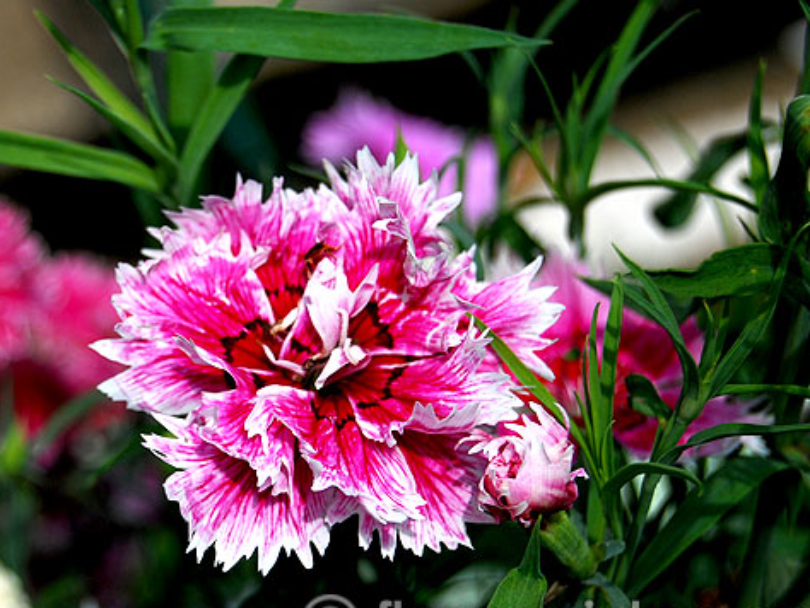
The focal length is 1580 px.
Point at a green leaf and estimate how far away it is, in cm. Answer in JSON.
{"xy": [320, 35], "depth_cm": 18.0}
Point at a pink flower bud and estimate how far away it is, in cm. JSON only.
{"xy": [530, 470], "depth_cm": 15.7}
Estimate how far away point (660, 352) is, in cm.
18.9
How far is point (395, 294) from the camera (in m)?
0.17
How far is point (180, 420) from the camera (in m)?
0.17
